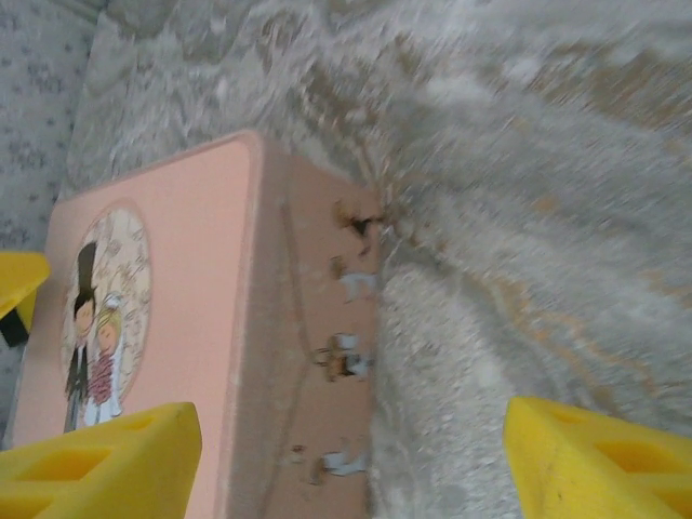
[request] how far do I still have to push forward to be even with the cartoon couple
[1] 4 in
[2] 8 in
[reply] 1
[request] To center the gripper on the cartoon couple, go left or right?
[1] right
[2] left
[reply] 2
